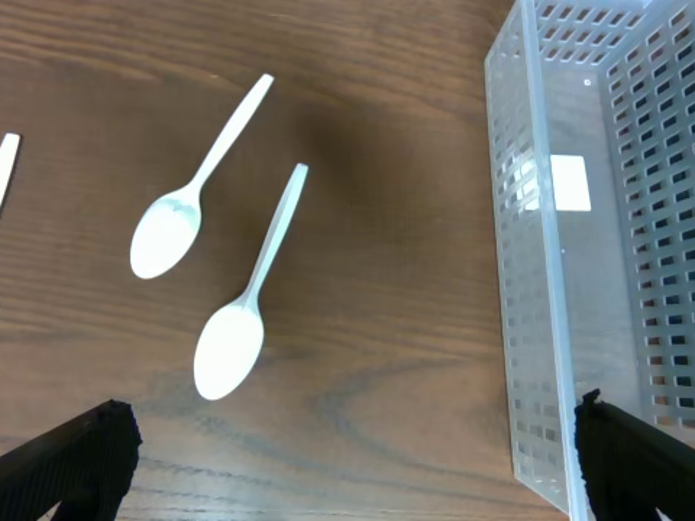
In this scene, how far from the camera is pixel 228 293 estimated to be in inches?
12.17

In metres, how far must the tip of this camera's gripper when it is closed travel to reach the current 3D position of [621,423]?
0.050

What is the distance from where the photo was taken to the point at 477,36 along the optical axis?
0.382 meters

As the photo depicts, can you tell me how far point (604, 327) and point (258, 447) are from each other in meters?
0.258

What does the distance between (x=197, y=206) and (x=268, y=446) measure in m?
0.162

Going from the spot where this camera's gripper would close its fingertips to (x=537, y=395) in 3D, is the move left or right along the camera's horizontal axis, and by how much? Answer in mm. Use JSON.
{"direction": "right", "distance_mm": 113}

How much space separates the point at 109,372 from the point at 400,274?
197 millimetres

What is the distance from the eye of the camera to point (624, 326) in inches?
13.55

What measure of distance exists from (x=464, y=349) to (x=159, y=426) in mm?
202

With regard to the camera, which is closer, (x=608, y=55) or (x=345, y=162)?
(x=345, y=162)

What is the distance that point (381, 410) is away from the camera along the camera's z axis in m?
0.307

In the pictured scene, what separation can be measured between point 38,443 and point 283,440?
238 mm

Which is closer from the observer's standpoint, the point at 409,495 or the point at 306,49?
the point at 409,495

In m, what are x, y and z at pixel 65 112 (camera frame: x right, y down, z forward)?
(-0.192, -0.101, 0.320)

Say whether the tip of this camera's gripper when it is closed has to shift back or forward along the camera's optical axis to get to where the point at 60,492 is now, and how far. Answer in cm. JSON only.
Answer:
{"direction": "back", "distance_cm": 2.2}

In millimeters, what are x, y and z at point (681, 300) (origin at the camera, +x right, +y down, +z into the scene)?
(223, 27, 308)

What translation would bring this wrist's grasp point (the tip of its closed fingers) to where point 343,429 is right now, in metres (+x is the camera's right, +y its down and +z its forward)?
(-0.003, 0.074, 0.206)

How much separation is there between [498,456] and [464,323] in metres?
0.091

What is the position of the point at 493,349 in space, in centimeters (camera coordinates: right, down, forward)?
(10.2, 6.2, 32.7)

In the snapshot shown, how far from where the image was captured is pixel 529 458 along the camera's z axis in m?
0.292

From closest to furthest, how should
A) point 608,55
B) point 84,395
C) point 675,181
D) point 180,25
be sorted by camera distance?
point 84,395 → point 675,181 → point 180,25 → point 608,55

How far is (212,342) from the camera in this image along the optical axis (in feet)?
0.975

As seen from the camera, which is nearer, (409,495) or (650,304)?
(409,495)

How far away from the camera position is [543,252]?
0.853ft

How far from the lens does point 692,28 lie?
11.95 inches

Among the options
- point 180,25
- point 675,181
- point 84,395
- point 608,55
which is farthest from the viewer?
point 608,55

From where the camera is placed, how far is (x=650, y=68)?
337mm
